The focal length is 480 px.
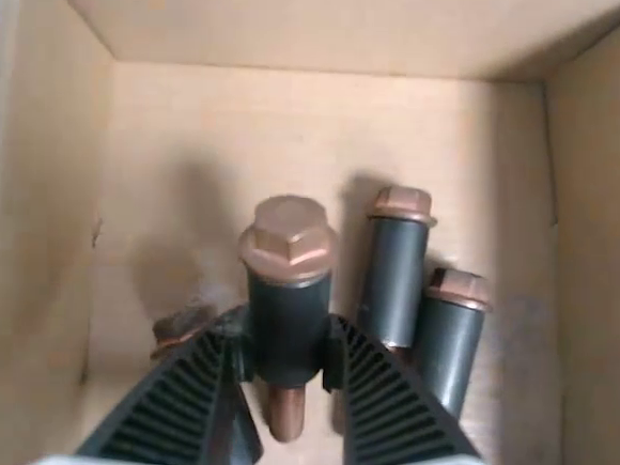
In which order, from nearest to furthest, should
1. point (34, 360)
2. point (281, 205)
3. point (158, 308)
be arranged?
point (281, 205), point (34, 360), point (158, 308)

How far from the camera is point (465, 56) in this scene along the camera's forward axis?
150mm

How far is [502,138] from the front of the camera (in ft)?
0.533

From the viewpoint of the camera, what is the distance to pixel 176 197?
15.2cm

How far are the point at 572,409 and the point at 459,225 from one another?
64 mm

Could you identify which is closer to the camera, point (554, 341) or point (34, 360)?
point (34, 360)

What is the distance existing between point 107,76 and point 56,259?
6.1 cm

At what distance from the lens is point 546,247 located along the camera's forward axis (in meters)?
0.157

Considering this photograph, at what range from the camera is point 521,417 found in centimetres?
14.8

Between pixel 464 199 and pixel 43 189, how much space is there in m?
0.122

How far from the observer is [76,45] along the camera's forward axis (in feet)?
0.427

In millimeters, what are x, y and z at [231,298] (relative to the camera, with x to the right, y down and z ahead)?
(-24, 20, 148)

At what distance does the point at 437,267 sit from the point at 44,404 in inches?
4.56

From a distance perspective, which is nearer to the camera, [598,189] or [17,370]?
[17,370]

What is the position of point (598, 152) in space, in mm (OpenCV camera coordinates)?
(81, -23, 136)

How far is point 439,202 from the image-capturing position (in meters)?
0.157

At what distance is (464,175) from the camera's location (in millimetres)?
159

